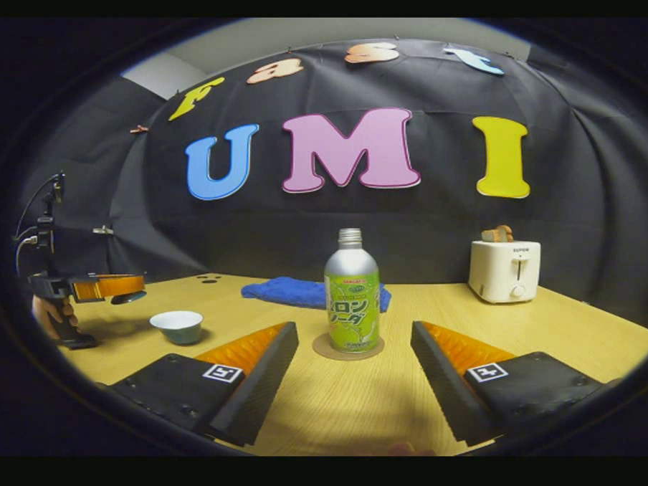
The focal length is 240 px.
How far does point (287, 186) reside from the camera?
63.7 centimetres

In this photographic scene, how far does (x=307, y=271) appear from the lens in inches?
26.97

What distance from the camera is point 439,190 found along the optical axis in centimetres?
52.9

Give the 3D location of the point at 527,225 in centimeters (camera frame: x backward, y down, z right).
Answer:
(-45.7, -5.9, 57.5)

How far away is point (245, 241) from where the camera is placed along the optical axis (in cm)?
71.7

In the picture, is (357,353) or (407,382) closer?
(407,382)

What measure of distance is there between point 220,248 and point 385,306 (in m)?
0.587

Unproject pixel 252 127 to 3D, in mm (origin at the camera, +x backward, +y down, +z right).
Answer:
(-623, -412, -241)

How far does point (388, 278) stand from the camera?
0.630 meters

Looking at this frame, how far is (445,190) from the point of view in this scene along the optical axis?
525mm

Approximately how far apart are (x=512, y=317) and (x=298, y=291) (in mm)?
480

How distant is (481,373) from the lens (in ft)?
0.201

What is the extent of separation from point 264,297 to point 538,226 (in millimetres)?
800

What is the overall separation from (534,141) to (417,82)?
412mm

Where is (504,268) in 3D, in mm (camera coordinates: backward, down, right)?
(-363, 61, 370)

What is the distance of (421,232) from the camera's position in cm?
57.2

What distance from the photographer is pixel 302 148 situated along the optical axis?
602mm

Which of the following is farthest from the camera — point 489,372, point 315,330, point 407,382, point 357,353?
point 315,330

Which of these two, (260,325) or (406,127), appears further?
(406,127)

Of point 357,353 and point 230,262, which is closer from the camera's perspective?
point 357,353

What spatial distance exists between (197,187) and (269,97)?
1.382 feet

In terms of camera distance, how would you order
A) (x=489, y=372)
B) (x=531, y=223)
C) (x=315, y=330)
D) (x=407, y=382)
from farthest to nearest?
(x=531, y=223), (x=315, y=330), (x=407, y=382), (x=489, y=372)

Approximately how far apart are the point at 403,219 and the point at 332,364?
17.92 inches
